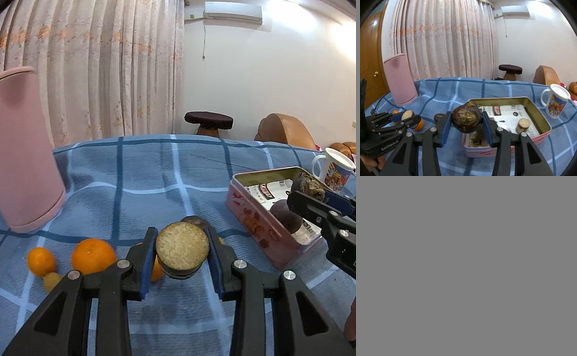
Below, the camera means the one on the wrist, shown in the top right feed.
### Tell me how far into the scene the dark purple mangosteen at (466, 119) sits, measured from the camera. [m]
The camera is 0.098m from the dark purple mangosteen at (466, 119).

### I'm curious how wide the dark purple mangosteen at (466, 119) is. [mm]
The dark purple mangosteen at (466, 119): about 40mm.

